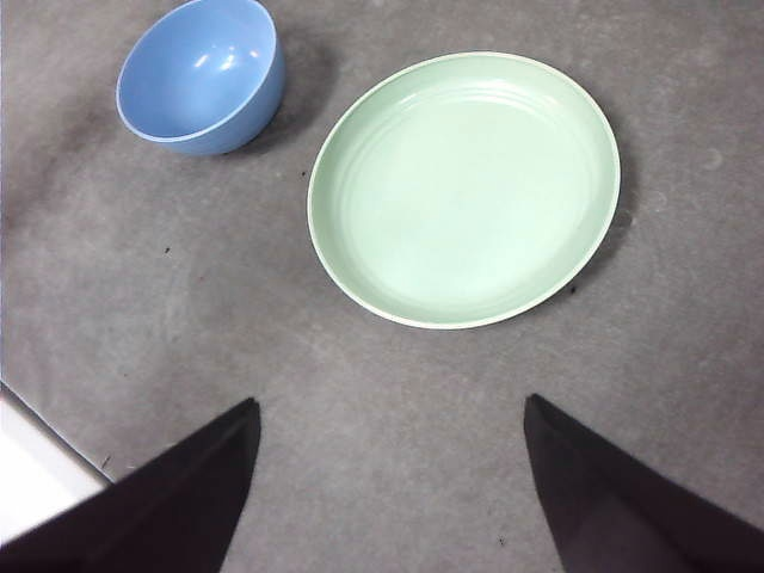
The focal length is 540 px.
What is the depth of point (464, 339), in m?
0.335
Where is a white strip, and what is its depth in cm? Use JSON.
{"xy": [30, 479], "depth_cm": 38.1}
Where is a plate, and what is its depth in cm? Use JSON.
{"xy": [464, 190], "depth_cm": 36.5}
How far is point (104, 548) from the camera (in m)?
0.068
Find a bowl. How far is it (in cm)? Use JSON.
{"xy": [201, 74], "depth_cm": 46.1}
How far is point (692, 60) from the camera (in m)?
0.360
